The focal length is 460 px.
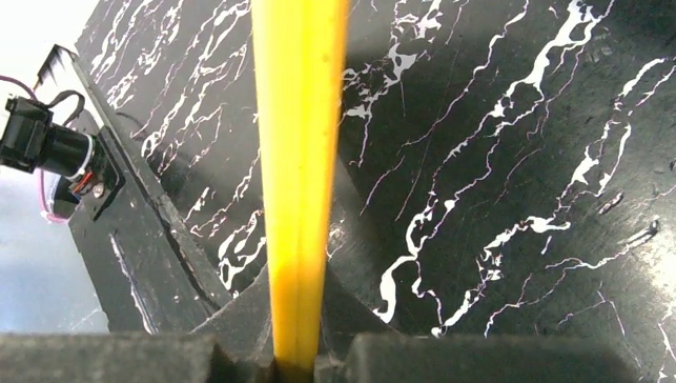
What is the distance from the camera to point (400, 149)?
33.9 cm

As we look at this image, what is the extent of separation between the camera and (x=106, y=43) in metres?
0.673

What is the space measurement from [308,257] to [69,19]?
878 millimetres

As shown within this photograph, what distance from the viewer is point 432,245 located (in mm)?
305

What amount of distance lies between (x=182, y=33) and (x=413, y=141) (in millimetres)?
369

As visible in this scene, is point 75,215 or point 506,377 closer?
point 506,377

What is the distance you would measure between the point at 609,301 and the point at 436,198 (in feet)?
0.372

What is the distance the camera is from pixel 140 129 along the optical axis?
1.799ft

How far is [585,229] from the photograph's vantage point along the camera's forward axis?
26.1cm

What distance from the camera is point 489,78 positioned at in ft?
1.040

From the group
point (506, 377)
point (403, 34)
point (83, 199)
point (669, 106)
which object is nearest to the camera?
point (506, 377)

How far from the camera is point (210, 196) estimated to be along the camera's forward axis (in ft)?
1.444

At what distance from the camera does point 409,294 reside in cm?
30.5

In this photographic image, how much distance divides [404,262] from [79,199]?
0.478 meters

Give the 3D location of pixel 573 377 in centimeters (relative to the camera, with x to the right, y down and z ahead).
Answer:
(1.7, 1.3, 3.4)

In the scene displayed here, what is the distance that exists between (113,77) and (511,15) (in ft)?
1.767

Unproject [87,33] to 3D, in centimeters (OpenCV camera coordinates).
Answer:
(-41.6, -26.3, 72.5)

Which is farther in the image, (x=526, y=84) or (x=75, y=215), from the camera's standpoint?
(x=75, y=215)

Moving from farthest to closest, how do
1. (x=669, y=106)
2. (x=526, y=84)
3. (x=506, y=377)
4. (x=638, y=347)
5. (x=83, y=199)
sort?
(x=83, y=199) > (x=526, y=84) > (x=669, y=106) > (x=638, y=347) > (x=506, y=377)

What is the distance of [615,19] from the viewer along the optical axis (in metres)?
0.284

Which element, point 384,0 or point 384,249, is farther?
point 384,0

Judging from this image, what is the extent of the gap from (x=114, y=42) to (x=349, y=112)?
0.472m

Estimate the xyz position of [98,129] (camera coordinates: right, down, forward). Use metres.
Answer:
(-0.331, -0.085, 0.604)
